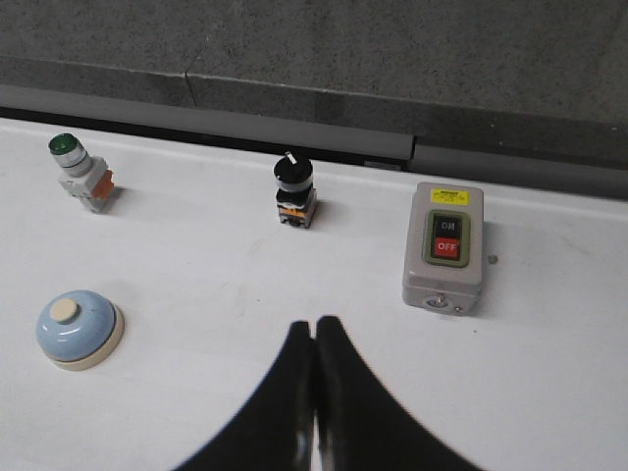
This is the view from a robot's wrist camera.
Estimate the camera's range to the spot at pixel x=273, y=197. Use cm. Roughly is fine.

49 cm

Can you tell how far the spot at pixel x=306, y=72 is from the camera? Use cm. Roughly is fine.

46 cm

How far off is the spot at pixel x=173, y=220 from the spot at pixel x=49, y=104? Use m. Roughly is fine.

0.23 m

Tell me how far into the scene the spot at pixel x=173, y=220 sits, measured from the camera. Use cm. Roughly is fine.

48 cm

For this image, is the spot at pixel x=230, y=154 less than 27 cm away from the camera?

no

